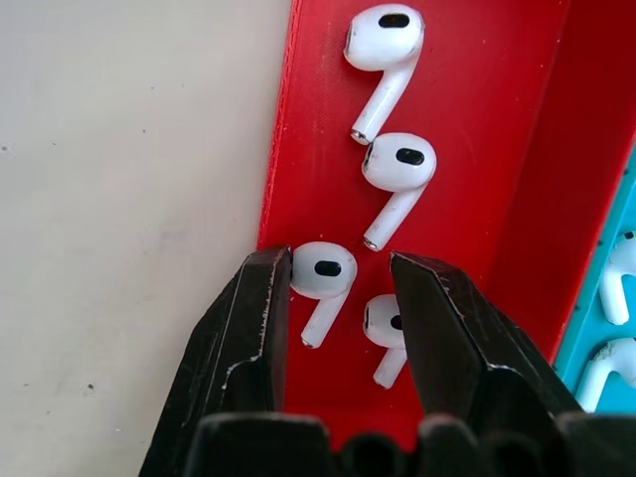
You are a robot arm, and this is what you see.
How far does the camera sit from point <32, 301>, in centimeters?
10.6 centimeters
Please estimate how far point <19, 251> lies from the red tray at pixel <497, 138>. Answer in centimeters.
13.1 centimeters
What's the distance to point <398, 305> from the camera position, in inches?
3.8 inches
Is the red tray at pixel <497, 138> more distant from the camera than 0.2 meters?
No
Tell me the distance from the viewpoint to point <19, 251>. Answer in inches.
4.1 inches
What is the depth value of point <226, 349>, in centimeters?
6.2 centimeters
